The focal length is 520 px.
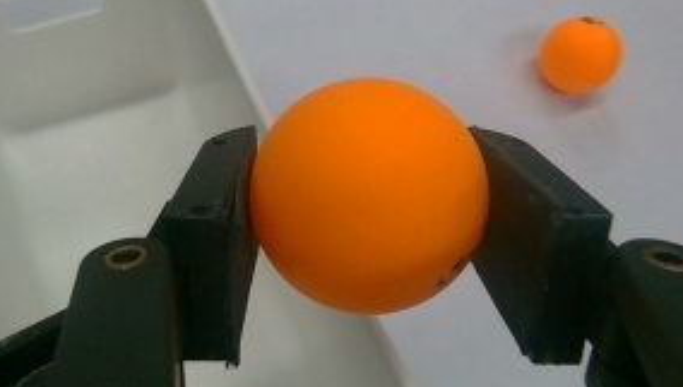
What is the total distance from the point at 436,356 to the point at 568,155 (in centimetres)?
13.2

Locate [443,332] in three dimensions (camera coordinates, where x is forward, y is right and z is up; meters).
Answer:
(0.234, 0.044, -0.060)

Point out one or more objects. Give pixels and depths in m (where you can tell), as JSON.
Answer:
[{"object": "white bin", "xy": [56, 152], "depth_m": 0.232}, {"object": "held orange ball", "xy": [366, 210]}]

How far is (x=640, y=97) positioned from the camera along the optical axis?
12.13 inches

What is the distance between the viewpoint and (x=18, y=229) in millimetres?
213

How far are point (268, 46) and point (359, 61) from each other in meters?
0.051

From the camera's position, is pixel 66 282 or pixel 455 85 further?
pixel 455 85

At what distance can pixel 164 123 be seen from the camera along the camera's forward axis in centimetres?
24.6

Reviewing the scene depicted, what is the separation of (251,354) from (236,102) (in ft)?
0.344

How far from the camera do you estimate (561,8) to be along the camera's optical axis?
328mm

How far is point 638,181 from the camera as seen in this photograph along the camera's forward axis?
28.4 centimetres

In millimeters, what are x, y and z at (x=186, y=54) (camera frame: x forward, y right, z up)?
(229, -70, 63)

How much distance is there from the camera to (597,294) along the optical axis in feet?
0.254

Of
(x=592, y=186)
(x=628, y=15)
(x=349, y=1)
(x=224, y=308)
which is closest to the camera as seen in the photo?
(x=224, y=308)

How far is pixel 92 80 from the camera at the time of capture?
8.97 inches

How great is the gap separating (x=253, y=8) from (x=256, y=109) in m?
0.162

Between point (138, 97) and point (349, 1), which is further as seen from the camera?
point (349, 1)

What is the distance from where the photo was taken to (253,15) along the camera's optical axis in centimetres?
28.9
